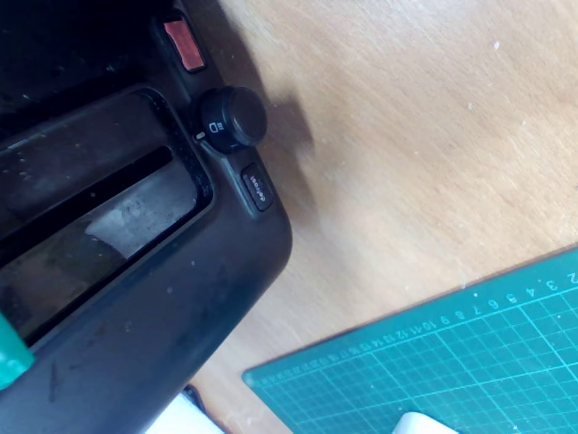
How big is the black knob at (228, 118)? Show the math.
Real span ~ 3.8 cm
Edges: (203, 126), (264, 109)
Span in pixels = sqrt((264 - 203)**2 + (126 - 109)**2) = 63 px
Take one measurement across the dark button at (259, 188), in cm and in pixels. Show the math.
Real span ~ 2.9 cm
Edges: (248, 166), (269, 207)
Span in pixels = sqrt((269 - 248)**2 + (207 - 166)**2) = 46 px
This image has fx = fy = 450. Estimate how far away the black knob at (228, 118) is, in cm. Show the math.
Depth = focal length * real span / span in pixels = 450 * 3.8 / 63 = 27.1 cm
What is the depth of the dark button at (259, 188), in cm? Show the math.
Depth = focal length * real span / span in pixels = 450 * 2.9 / 46 = 28.4 cm
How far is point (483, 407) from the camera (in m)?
0.384
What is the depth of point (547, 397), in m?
0.348
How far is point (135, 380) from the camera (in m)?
0.213
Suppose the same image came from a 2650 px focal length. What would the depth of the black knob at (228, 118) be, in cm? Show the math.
Depth = focal length * real span / span in pixels = 2650 * 3.8 / 63 = 159.8 cm
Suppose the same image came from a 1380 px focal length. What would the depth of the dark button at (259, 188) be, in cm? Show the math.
Depth = focal length * real span / span in pixels = 1380 * 2.9 / 46 = 87.0 cm
